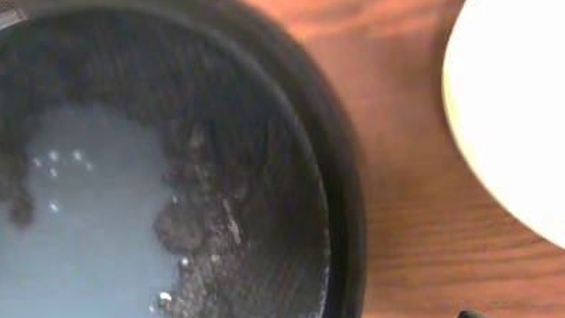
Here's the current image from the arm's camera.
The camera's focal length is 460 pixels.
The spot at (477, 201) is at a depth of 255 mm.
The distance between the camera and the spot at (491, 265) comes out to 243 mm.
From the viewpoint of this photo, the spot at (515, 117) is 262 mm away.
